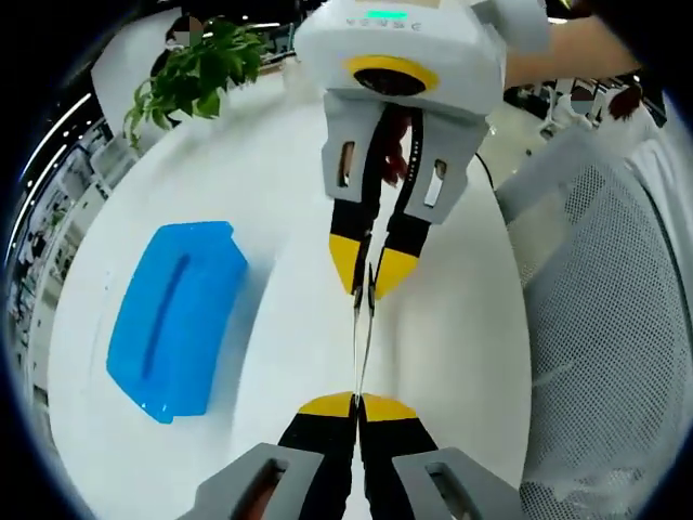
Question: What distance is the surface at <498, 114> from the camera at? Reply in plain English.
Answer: Estimated at 230.3 cm.

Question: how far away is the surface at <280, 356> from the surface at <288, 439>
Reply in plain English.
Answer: Approximately 10.9 cm.

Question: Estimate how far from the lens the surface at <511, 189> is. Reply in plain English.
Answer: I'd say 22.7 cm.

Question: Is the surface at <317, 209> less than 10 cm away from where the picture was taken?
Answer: No.

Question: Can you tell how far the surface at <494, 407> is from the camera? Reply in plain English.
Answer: About 13.5 cm from the camera.

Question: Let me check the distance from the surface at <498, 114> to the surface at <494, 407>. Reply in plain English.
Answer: approx 399.9 cm

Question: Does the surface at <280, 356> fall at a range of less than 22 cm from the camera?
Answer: Yes.

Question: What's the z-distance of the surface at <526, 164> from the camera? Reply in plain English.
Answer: Around 20.0 cm.

